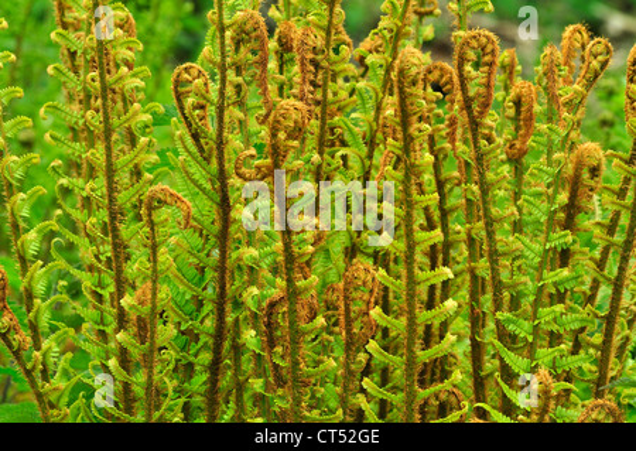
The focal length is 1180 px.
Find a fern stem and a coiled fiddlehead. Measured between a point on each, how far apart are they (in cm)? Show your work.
Fern stem: at (409, 235), depth ≈ 130.0 cm
Coiled fiddlehead: at (194, 105), depth ≈ 135.8 cm
Offset across the image ≈ 28.4 cm
Depth offset = 135.8 − 130.0 = 5.8 cm
Straight-line distance = √(offset across the image² + depth offset²) = √(28.4² + 5.8²) = 29.0 cm
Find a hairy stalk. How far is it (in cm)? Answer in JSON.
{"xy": [479, 164], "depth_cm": 136.4}
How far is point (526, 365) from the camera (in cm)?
136.1
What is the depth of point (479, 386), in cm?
149.5
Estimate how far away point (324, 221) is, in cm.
141.9
